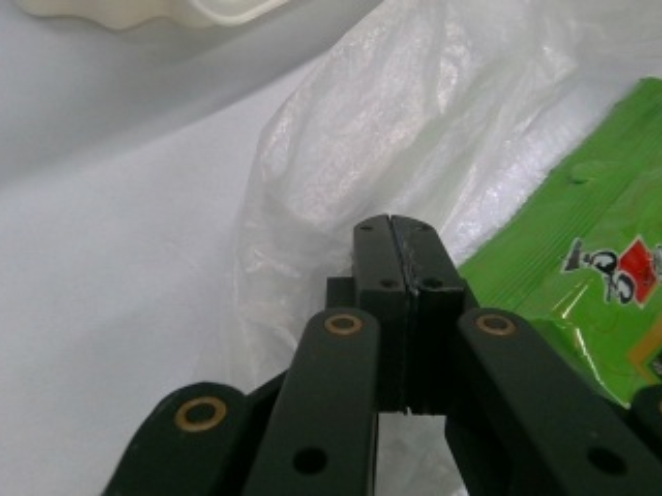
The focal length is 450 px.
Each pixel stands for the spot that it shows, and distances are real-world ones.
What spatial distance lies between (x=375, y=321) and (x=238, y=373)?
0.102 feet

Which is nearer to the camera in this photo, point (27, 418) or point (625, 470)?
point (625, 470)

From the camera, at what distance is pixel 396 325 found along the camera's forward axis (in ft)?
0.263

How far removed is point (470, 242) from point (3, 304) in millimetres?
106

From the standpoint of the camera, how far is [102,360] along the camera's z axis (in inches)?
3.93

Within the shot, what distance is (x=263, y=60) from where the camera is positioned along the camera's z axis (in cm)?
13.2

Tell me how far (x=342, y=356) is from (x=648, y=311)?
7.3cm

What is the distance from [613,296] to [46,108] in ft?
0.473

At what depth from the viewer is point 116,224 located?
0.110m

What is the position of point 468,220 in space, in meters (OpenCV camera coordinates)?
(0.033, -0.007, 0.108)

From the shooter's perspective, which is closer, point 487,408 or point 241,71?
point 487,408

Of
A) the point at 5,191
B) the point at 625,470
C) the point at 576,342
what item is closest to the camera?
the point at 625,470

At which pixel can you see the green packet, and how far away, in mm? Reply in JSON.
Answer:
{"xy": [632, 238], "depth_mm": 100}

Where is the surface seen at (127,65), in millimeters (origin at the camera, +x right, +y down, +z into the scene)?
(-56, -51, 125)

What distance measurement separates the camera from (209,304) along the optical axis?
0.345ft

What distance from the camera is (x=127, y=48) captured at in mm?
127

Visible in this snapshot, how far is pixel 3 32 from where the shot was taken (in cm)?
12.3

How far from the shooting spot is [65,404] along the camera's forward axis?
96 millimetres
